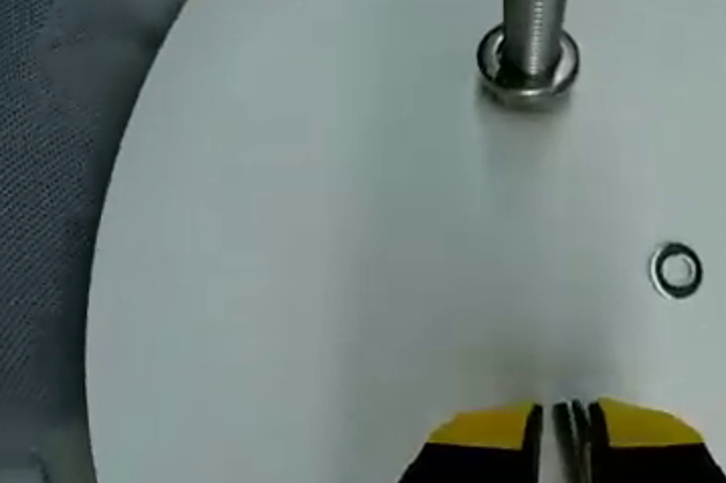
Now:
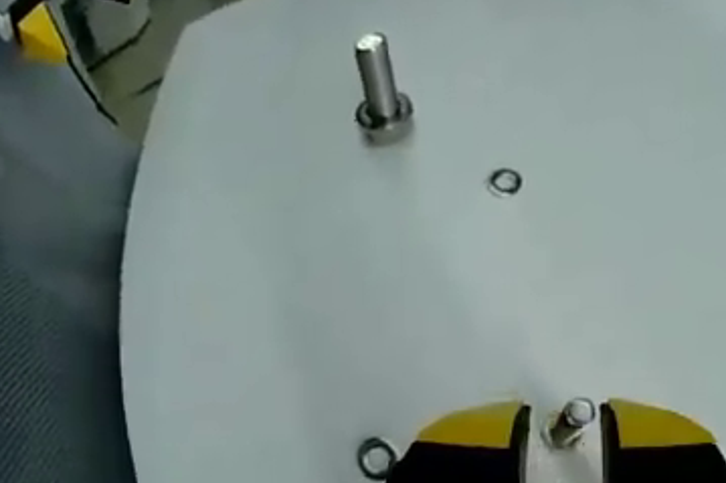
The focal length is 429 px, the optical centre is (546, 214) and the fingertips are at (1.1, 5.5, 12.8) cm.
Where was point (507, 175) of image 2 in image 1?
[683, 257]
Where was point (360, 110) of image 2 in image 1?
[490, 44]
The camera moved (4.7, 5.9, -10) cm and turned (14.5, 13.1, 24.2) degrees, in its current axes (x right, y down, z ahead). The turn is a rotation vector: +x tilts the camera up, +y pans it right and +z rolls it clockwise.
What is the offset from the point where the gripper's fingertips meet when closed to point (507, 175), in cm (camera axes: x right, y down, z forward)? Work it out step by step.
In image 1: (683, 257)
Lens distortion: small
With the camera's turn undone = (683, 257) rotated by (-14.5, -13.1, -24.2) degrees = (614, 323)
Shift in y = 323 - 175 = 148 px
Pixels from centre = 323 - 214 = 109 px
Depth = (focal length * move down - pixels from centre * move ahead) / shift = (429 * 5.9 - 109 * (-10)) / 148 = (2531.1 - (-1090)) / 148 = 3621.1 / 148 = 24.5 cm
Right of the camera = (x - centre x) * depth / focal length = (507 - 546) * 24.5 / 429 = -2.2 cm
Down from the camera = (y - centre y) * depth / focal length = (175 - 214) * 24.5 / 429 = -2.2 cm
Offset = (right, down, depth) - fingertips = (-2.2, -2.2, 24.5) - (1.1, 5.5, 12.8) = (-3.3, -7.7, 11.7) cm
Between the fingers? no
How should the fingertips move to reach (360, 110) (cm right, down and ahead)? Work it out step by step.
In image 1: (490, 44)
Lens distortion: significant, but it mostly cancels in the depth
With the camera's turn undone = (490, 44) rotated by (-14.5, -13.1, -24.2) degrees = (349, 208)
Shift in y = 208 - 110 = 98 px
Pixels from centre = 208 - 214 = -6 px
Depth = (focal length * move down - pixels from centre * move ahead) / shift = (429 * 5.9 - (-6) * (-10)) / 98 = (2531.1 - 60) / 98 = 2471.1 / 98 = 25.2 cm
Right of the camera: about -11.9 cm
Down from the camera: about -6.8 cm
Offset = (right, down, depth) - fingertips = (-11.9, -6.8, 25.2) - (1.1, 5.5, 12.8) = (-13.0, -12.3, 12.4) cm
Between the fingers? no
